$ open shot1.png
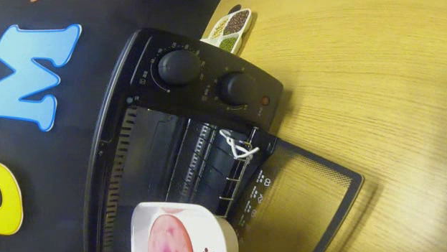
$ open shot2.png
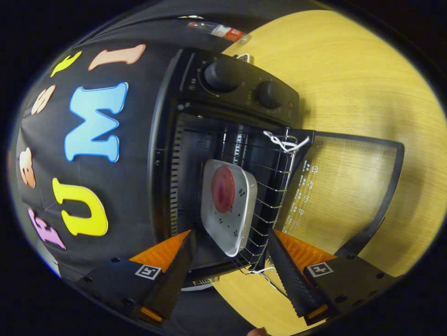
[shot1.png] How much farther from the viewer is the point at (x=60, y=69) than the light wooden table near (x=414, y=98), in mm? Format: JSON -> {"result_mm": 369}
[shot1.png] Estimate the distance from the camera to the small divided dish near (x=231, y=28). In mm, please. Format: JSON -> {"result_mm": 434}
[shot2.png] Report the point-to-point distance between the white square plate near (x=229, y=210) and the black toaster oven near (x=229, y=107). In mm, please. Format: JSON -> {"result_mm": 148}
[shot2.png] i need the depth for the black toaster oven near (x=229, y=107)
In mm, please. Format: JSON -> {"result_mm": 137}
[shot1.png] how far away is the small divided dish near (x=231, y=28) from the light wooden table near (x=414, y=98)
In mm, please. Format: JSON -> {"result_mm": 367}
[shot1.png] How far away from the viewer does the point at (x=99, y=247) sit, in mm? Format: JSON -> {"result_mm": 188}
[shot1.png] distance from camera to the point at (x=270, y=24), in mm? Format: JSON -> {"result_mm": 356}
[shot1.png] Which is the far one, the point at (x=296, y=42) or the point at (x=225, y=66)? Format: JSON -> {"result": "point at (x=296, y=42)"}
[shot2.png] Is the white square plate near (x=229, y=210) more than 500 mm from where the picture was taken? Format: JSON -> {"result": false}
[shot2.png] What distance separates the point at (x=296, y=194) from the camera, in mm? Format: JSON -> {"result_mm": 206}
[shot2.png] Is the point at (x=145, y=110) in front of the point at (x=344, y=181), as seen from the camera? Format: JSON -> {"result": false}
